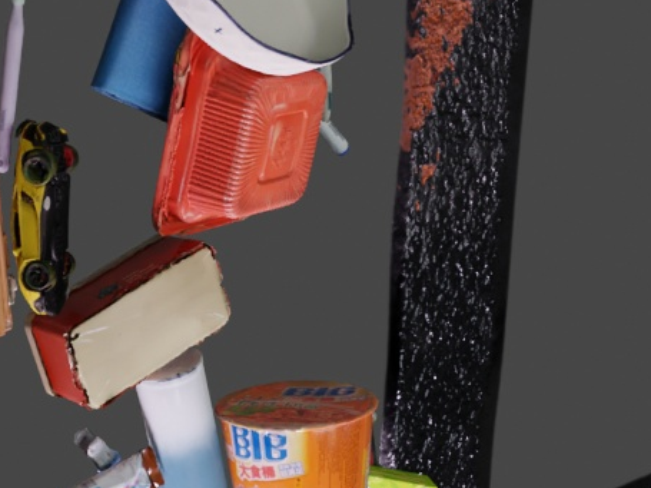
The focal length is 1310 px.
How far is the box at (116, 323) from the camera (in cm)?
110.9
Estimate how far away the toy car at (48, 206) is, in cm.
103.3
